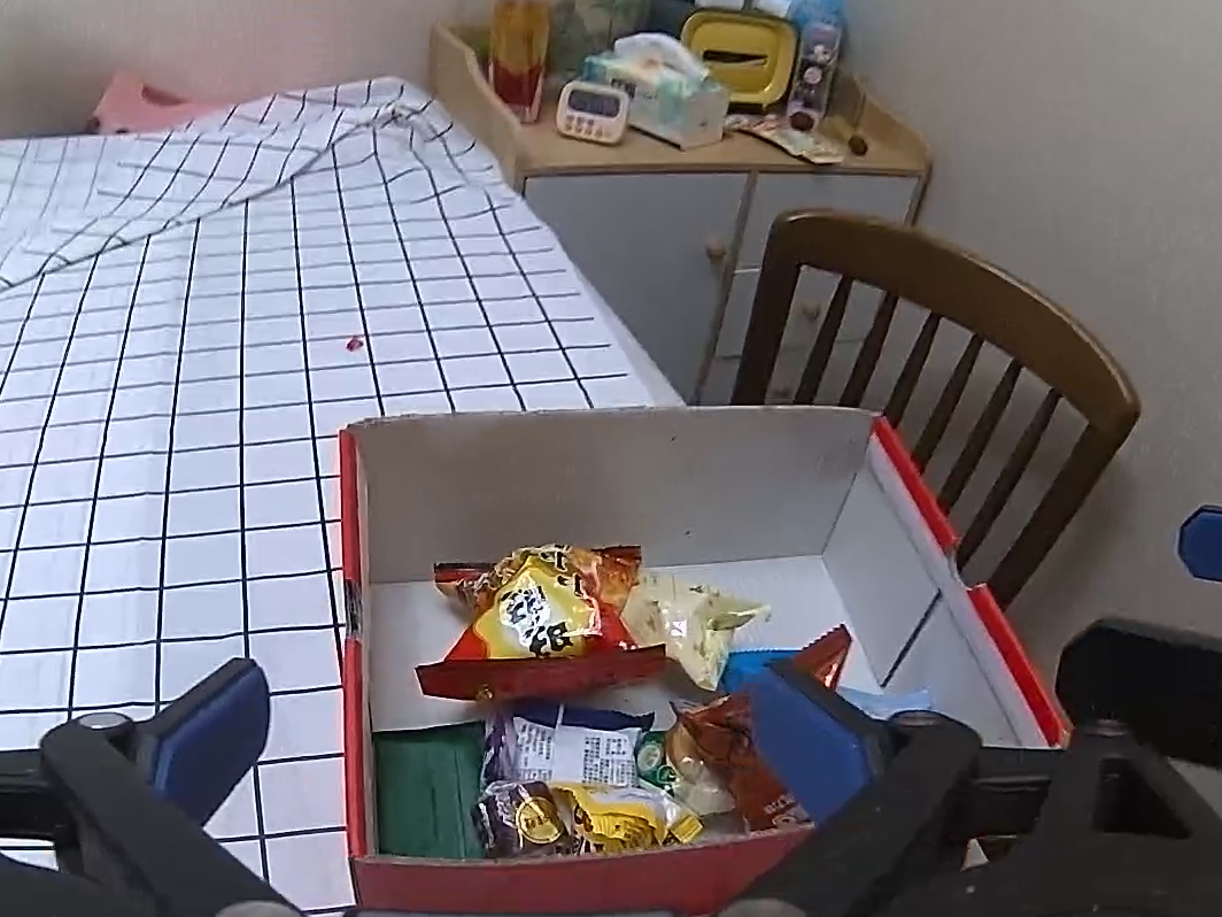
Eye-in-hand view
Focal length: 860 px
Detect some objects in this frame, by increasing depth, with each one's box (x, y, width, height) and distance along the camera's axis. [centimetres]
- brown snack bag: [678, 694, 129, 137], 34.3 cm
- red yellow snack bag: [417, 546, 249, 154], 37.7 cm
- clear plastic snack package: [621, 571, 148, 120], 38.9 cm
- red and white box: [340, 407, 728, 510], 47.7 cm
- wooden chair: [732, 210, 408, 394], 83.4 cm
- white digital timer: [556, 80, 73, 65], 90.9 cm
- tissue box: [583, 51, 146, 97], 91.6 cm
- wooden cabinet: [430, 26, 501, 377], 97.8 cm

